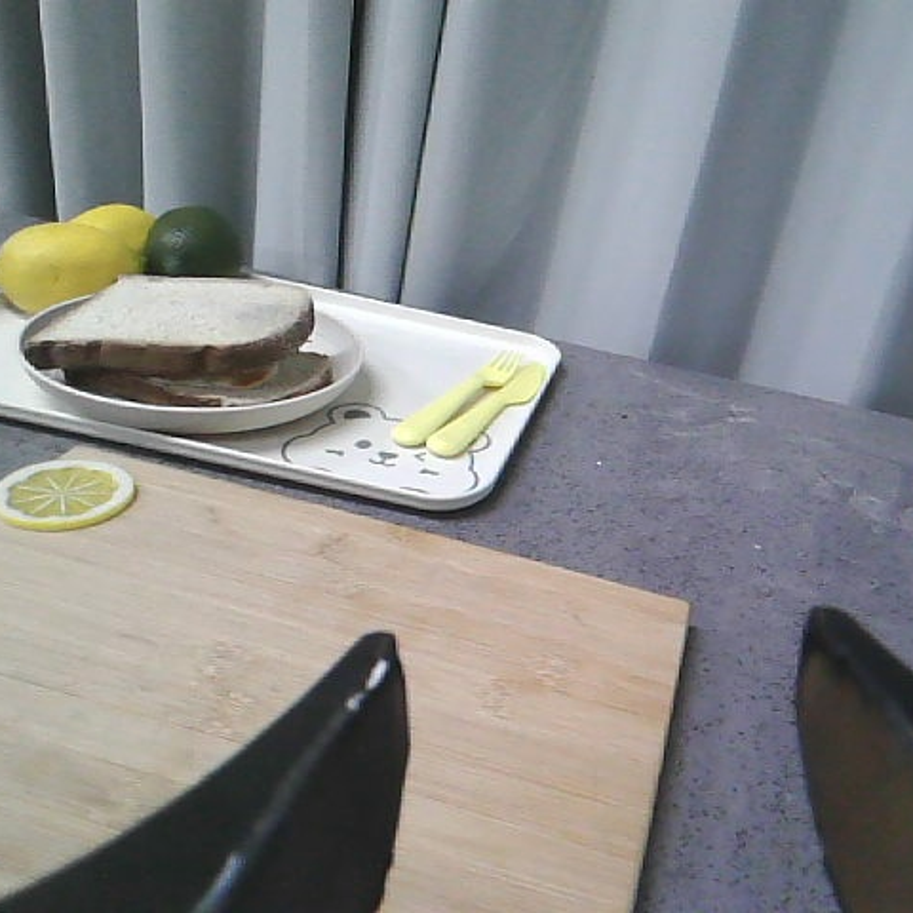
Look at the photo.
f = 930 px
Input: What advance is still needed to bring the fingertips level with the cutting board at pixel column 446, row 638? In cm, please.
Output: 24.6 centimetres.
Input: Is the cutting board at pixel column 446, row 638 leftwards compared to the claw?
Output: Yes.
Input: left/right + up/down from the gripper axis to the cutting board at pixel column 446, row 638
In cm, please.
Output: 6.7 centimetres left, 15.1 centimetres down.
